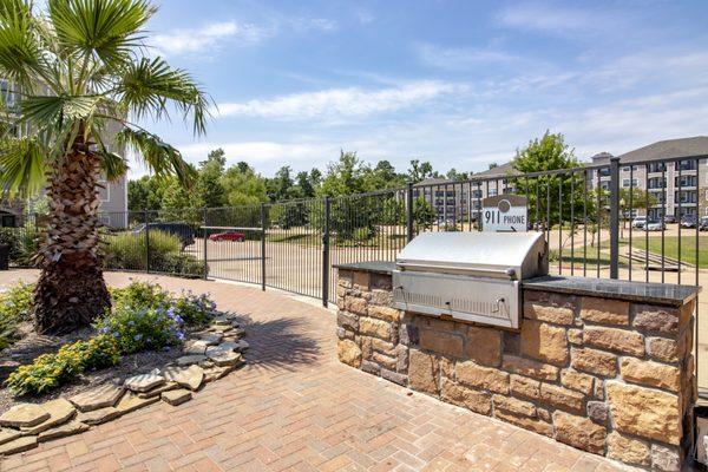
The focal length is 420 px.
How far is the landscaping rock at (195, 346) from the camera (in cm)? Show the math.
Endpoints: (184, 347), (207, 347)
Actual span ≈ 27.7 cm
Span in pixels = 207 - 184 = 23 px
Distance = focal length · actual span / span in pixels = 420 · 27.7 / 23 = 505.8 cm
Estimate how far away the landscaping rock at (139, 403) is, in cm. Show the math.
Endpoints: (118, 411), (159, 395)
Actual span ≈ 38.4 cm
Span in pixels = √((159 - 118)² + (411 - 395)²) = 44 px
Distance = focal length · actual span / span in pixels = 420 · 38.4 / 44 = 366.5 cm
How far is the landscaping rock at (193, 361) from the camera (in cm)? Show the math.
Endpoints: (176, 361), (206, 358)
Actual span ≈ 33.1 cm
Span in pixels = √((206 - 176)² + (361 - 358)²) = 30 px
Distance = focal length · actual span / span in pixels = 420 · 33.1 / 30 = 463.4 cm
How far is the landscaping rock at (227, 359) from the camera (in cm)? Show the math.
Endpoints: (210, 359), (241, 357)
Actual span ≈ 35.4 cm
Span in pixels = √((241 - 210)² + (359 - 357)²) = 31 px
Distance = focal length · actual span / span in pixels = 420 · 35.4 / 31 = 479.6 cm
